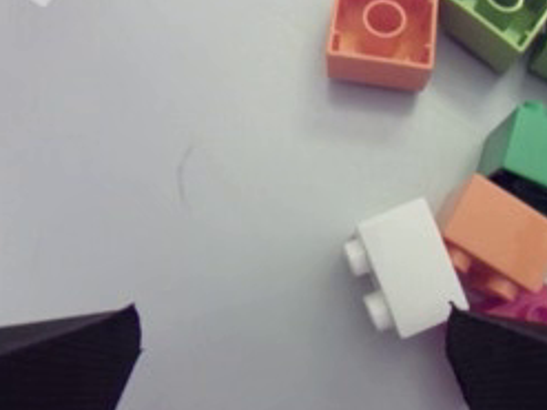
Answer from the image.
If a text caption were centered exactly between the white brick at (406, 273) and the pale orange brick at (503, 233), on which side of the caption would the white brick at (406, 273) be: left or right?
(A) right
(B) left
(B)
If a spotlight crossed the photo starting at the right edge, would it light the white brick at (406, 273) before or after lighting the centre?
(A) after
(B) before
(B)
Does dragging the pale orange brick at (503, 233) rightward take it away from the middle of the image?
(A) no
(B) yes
(B)
